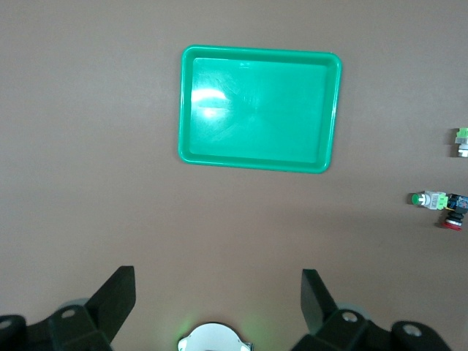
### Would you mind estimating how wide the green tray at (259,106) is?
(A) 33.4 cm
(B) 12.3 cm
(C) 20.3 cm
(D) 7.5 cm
A

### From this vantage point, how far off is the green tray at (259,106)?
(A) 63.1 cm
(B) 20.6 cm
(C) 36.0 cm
A

